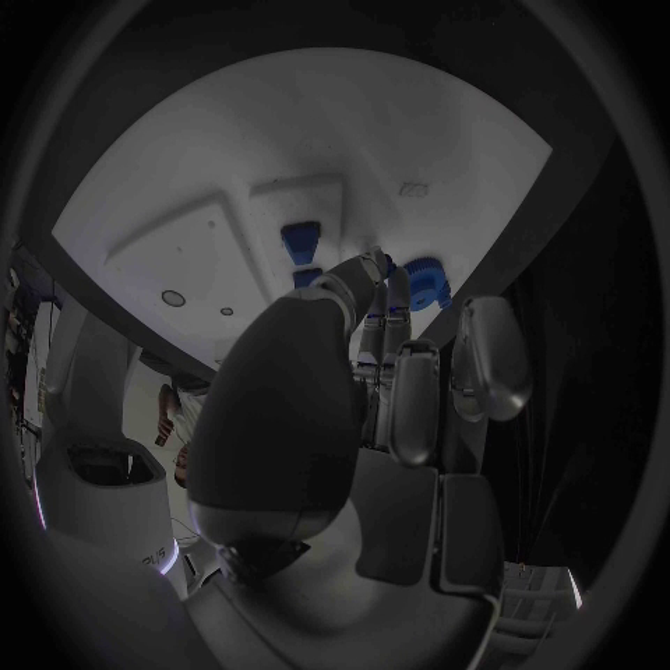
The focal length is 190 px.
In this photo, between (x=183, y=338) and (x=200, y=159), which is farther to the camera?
(x=183, y=338)

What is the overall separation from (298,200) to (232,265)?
62mm

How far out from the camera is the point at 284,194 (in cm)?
8.7

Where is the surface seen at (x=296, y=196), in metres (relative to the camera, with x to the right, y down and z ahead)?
(-0.023, -0.060, 0.090)

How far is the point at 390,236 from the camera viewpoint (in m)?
0.134

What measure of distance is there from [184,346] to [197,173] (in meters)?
0.217

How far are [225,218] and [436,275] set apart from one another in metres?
0.172

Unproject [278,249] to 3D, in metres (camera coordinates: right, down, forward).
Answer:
(-0.040, -0.046, 0.117)

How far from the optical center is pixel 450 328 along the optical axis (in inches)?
12.57

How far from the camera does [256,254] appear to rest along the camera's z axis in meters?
0.127

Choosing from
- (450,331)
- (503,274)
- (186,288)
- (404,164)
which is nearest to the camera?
(404,164)

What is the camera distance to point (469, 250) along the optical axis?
0.152m

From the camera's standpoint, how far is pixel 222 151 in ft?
0.217

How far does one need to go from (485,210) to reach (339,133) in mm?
125

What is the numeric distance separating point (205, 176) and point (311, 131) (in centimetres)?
5.9

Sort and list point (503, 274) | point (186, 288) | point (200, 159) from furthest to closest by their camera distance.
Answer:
point (503, 274) → point (186, 288) → point (200, 159)

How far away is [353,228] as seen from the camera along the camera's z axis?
4.89 inches

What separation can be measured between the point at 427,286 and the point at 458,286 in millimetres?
75

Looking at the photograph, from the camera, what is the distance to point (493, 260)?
0.166m

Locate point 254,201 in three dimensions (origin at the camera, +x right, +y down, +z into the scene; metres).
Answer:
(-0.045, -0.058, 0.086)

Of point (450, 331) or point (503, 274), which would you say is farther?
point (450, 331)

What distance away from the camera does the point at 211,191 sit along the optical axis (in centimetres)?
8.1
